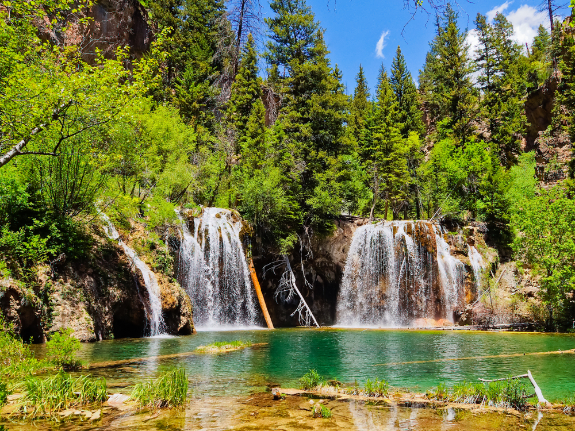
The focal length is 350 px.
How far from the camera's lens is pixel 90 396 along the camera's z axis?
571 centimetres

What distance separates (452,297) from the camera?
81.5 feet

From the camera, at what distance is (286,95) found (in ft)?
94.8

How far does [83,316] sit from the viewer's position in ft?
43.1

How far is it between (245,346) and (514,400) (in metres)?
9.24

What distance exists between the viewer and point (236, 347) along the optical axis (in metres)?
12.5

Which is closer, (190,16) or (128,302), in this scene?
(128,302)

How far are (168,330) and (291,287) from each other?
1042 cm

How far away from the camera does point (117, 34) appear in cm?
2953

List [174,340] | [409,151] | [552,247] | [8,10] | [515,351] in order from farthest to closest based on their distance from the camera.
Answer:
1. [409,151]
2. [552,247]
3. [174,340]
4. [515,351]
5. [8,10]

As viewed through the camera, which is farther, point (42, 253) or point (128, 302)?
point (128, 302)

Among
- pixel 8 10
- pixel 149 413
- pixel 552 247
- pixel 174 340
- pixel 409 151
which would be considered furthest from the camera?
pixel 409 151

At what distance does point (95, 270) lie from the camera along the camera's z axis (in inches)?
574

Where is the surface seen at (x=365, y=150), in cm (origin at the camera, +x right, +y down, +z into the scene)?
(851, -712, 3862)

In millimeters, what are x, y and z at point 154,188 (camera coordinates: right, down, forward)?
(-7931, -1634, 21172)

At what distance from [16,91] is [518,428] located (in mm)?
11360

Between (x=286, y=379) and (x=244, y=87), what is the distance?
28.8 m

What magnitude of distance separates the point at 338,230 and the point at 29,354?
22862 mm

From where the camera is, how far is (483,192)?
30.2m

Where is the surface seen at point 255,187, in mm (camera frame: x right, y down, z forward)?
(-2227, -1986, 24688)

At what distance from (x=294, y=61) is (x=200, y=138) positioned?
9942 mm

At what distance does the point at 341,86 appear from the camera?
118ft

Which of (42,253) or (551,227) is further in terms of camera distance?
(551,227)
